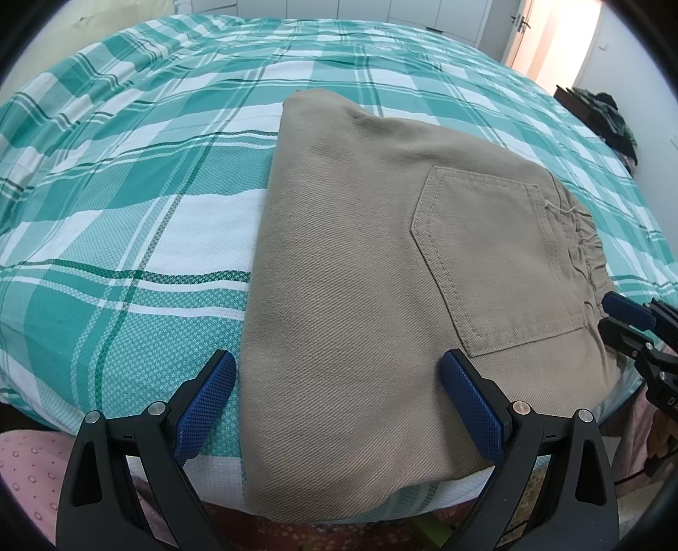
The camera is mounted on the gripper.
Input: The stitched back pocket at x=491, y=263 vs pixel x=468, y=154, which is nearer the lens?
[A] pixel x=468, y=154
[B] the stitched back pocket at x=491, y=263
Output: [B] the stitched back pocket at x=491, y=263
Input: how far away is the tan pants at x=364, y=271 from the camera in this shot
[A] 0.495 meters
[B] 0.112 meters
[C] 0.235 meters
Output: [B] 0.112 meters
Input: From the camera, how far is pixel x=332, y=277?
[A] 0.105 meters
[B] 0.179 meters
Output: [A] 0.105 meters
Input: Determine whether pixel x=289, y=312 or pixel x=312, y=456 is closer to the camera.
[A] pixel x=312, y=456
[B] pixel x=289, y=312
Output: [A] pixel x=312, y=456
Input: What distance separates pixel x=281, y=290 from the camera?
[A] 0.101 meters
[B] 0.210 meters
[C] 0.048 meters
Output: [A] 0.101 meters
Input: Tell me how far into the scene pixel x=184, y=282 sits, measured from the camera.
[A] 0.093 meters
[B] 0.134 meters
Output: [B] 0.134 meters
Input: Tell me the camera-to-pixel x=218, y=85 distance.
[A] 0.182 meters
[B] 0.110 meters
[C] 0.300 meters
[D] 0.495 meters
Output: [C] 0.300 meters
